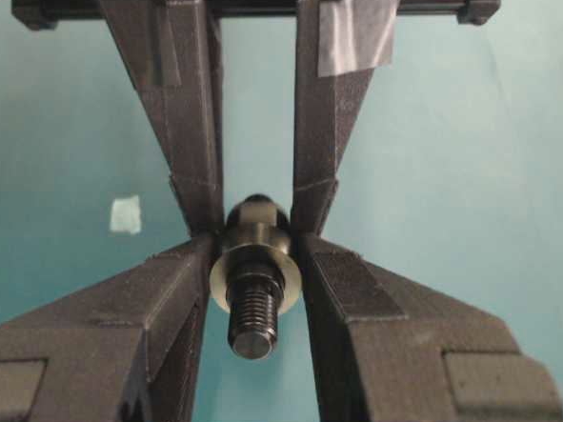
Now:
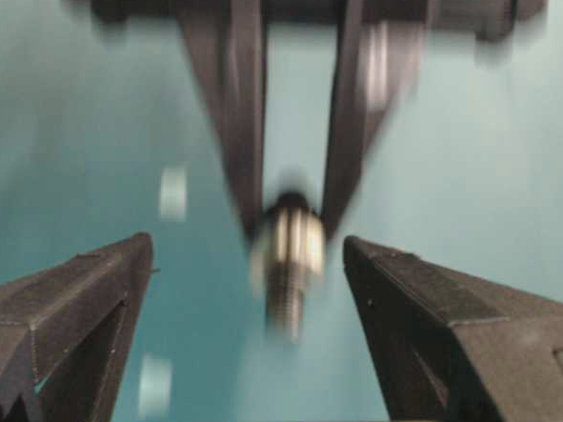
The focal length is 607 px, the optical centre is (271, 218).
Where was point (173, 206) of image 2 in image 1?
[128, 220]
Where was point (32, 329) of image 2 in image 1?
on the gripper
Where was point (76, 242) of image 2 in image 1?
[16, 267]
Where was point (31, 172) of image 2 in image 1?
out of view
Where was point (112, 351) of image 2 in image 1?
on the gripper
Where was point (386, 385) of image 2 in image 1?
on the gripper
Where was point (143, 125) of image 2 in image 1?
[93, 134]
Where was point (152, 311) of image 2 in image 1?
hidden
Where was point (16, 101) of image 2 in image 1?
out of view
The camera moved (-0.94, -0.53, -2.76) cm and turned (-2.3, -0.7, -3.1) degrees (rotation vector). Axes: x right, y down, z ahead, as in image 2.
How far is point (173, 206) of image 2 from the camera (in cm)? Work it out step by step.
Same point in image 1: (128, 220)
Lens distortion: small
Corrected for the turn = (128, 220) rotated by (2.3, 0.7, 3.1) degrees = (136, 188)
Shift in x = 136 − 173 = -37 px
Pixels from centre = 136 − 271 = -135 px
Depth = (focal length × move right − pixels from centre × move ahead) / shift = (607 × (-0.94) − (-135) × (-2.76)) / (-37) = (-570.58 − 372.6) / (-37) = -943.18 / (-37) = 25.5 cm
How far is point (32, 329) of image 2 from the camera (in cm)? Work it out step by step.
Same point in image 1: it moves with the camera, so can't triangulate
Depth by eye ≈ 8.4 cm
